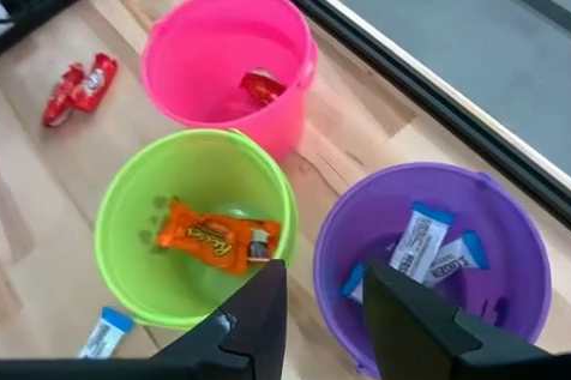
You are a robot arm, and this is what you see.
If a divider were set up midway between the round purple plastic cup seen at 503,294 and the pink cup seen at 222,37, which compartment would the round purple plastic cup seen at 503,294 end up in, from the camera's view: right or left?
right
Suppose the round purple plastic cup seen at 503,294 gets towed away from the green cup seen at 206,167. Which side of the round purple plastic cup seen at 503,294 is at the back, right or left?
left
